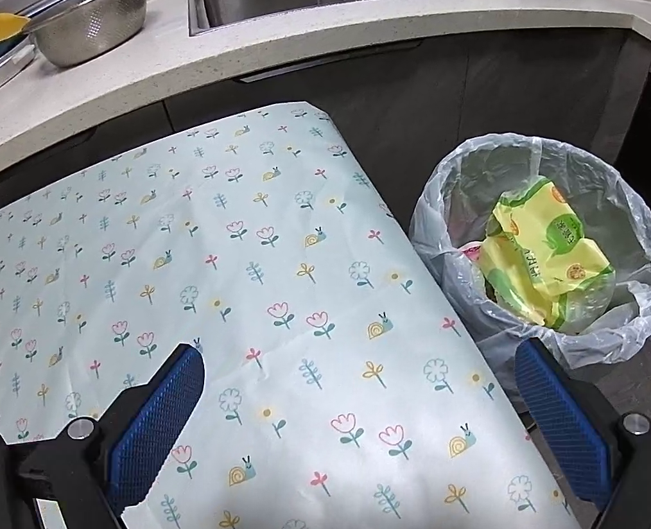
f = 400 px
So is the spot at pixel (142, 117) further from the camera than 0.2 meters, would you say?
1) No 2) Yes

2

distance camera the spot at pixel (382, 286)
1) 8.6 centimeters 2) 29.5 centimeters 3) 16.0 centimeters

2

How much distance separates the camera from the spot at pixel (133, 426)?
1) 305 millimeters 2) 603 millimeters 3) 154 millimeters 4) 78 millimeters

4

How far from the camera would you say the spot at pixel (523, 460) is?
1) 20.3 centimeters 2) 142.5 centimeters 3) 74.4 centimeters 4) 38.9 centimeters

1

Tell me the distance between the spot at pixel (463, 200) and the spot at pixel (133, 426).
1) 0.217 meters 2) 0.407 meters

2

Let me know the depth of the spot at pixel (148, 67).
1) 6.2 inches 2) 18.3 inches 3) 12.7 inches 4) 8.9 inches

2

